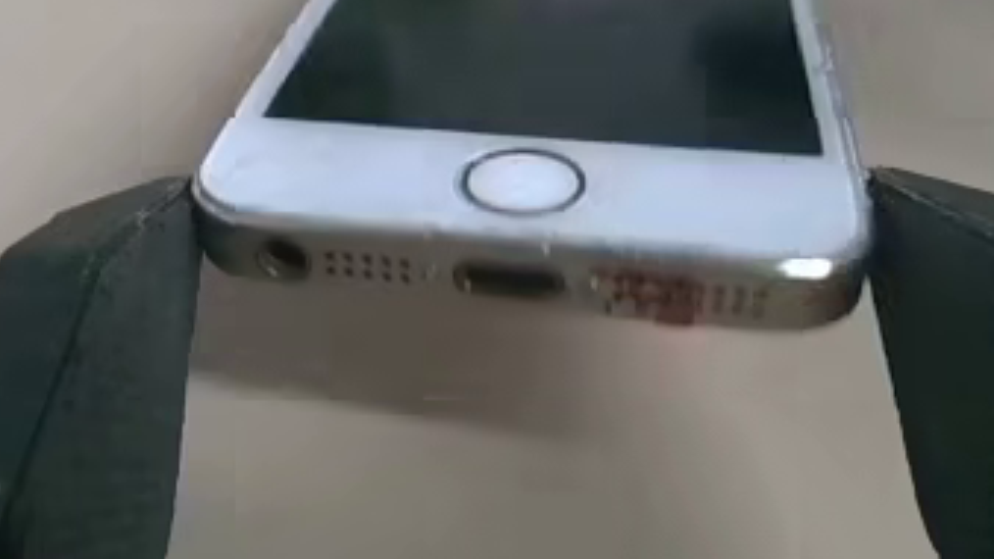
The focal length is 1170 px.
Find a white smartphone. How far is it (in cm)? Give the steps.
Pixel: (551, 89)
Endpoints: (283, 38), (837, 83)
Apparent span = sqrt((837 - 283)^2 + (83 - 38)^2) = 556 px
Physical span ≈ 5.8 cm
Depth = focal length * physical span / apparent span = 1170 * 5.8 / 556 = 12.2 cm
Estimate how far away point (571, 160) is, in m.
0.10
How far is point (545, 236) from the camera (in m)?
0.10
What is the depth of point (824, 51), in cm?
12.2
